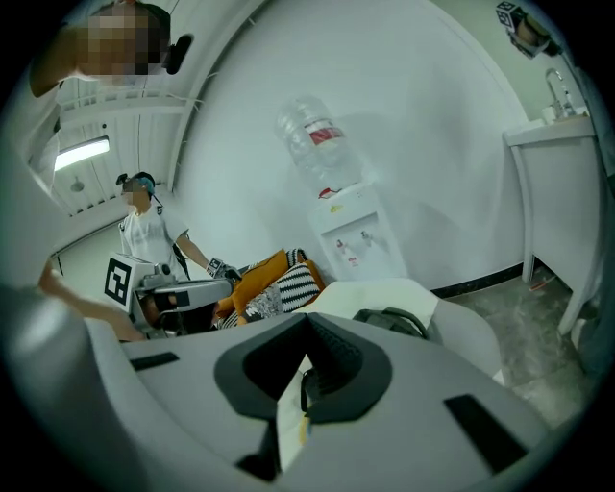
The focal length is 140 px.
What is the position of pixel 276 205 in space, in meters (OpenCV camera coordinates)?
(-0.257, -0.268, 1.087)

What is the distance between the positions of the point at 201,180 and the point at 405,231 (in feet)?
7.482

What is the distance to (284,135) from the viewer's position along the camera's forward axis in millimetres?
566

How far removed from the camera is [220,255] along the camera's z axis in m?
2.024

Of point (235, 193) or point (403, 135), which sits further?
point (235, 193)

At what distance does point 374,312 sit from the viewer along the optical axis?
1.209 feet

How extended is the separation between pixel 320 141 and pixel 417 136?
47.5cm

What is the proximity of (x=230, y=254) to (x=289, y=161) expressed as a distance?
4.985 ft

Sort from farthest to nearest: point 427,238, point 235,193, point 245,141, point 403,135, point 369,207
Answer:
point 235,193 → point 245,141 → point 427,238 → point 403,135 → point 369,207

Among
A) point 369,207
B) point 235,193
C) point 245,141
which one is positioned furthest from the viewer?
point 235,193

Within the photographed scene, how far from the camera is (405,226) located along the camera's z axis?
0.687 meters

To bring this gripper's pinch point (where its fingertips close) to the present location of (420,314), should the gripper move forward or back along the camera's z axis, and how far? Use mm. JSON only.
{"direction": "forward", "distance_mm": 224}

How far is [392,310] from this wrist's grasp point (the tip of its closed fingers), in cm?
35.8

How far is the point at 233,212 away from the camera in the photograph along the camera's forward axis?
4.655 ft

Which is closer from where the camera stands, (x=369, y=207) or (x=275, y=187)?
(x=369, y=207)

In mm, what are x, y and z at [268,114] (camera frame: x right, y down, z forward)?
(-288, -882, 806)

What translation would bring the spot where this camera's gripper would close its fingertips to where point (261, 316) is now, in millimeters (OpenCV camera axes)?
(-229, 331, 539)

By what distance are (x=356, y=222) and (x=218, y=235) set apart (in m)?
1.941

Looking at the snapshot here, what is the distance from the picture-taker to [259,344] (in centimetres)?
6.1

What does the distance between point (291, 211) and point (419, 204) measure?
80.8cm

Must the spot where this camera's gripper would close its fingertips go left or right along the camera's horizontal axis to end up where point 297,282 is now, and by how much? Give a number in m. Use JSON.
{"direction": "left", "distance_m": 0.069}

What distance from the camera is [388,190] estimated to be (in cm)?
66.7

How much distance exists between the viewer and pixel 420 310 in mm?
334

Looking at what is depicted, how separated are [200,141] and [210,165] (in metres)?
0.426

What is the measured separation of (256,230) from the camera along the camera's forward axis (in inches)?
52.37

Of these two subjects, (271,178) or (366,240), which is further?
(271,178)

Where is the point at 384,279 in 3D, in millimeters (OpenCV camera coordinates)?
(260, 137, 452)
